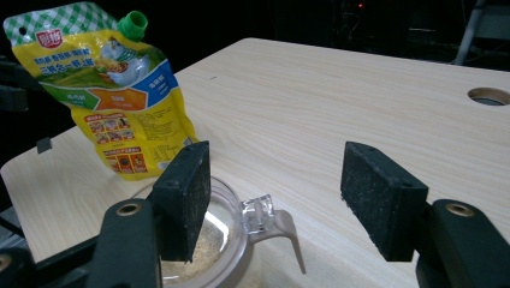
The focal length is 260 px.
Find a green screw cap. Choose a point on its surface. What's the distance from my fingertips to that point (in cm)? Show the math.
Where the fingertips would meet: at (275, 159), depth ≈ 11.2 cm
Green screw cap: at (131, 24), depth ≈ 22.7 cm
Forward = object depth − fingertip depth = 22.7 − 11.2 = 11.5 cm
Right of the fingertips ≈ -11.6 cm
Down from the fingertips ≈ -11.1 cm
Distance = √(forward² + right² + down²) = √(11.5² + (-11.6)² + (-11.1)²) = 19.7 cm
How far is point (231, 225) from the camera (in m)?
0.165
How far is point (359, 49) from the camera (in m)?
1.815
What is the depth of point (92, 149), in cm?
41.4
